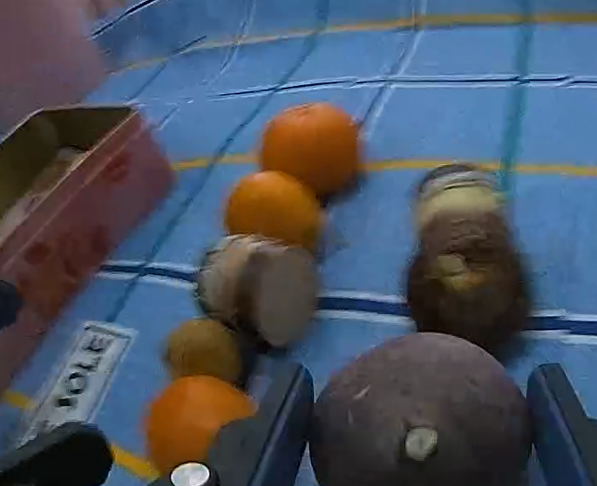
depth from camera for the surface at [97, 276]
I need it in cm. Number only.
24.8
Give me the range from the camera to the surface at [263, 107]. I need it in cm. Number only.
31.7
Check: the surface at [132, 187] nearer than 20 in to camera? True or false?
True.
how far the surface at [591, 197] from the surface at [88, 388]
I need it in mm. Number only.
212
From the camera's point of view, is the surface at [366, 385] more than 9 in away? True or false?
False.
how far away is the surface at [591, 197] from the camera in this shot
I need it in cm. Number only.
17.6
